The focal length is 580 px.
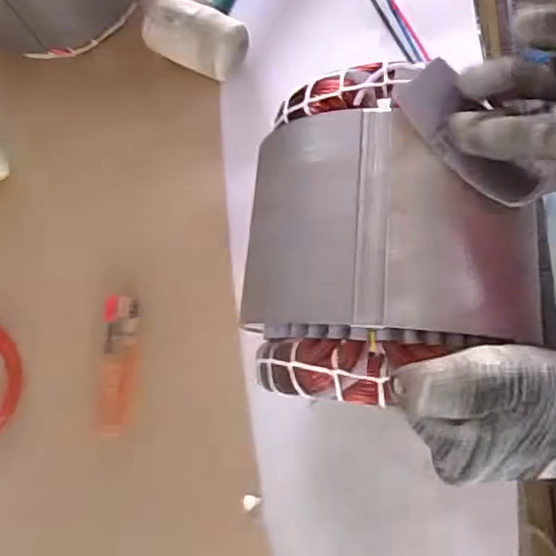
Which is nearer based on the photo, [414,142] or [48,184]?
[414,142]

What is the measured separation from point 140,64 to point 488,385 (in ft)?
1.147

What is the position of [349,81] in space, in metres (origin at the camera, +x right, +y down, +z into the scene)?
(0.037, -0.101, 0.280)

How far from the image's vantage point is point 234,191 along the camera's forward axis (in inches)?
16.22

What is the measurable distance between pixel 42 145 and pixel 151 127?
7.9cm

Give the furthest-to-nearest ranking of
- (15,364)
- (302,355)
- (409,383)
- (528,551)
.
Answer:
(15,364), (528,551), (302,355), (409,383)

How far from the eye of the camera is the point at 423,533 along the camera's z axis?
377 mm

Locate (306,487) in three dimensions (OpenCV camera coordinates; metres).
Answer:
(0.020, 0.126, 0.390)

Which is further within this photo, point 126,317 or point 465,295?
point 126,317

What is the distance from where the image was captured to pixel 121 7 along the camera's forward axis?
0.425 m

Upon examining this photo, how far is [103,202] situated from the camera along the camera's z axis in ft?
1.439

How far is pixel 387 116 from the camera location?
0.259 m

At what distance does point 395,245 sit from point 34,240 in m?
0.283

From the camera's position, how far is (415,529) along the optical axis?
0.378 m

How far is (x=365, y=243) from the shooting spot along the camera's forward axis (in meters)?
0.258

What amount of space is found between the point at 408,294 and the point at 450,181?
5.6 cm

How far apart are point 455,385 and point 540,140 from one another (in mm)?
106

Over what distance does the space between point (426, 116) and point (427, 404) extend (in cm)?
12.3

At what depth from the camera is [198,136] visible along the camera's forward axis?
45.0 cm

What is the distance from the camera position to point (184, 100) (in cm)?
44.7

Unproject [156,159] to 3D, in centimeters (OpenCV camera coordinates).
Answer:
(-9.4, -9.4, 44.9)

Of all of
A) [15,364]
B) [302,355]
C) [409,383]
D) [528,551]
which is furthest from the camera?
[15,364]

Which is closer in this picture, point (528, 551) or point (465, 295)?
point (465, 295)
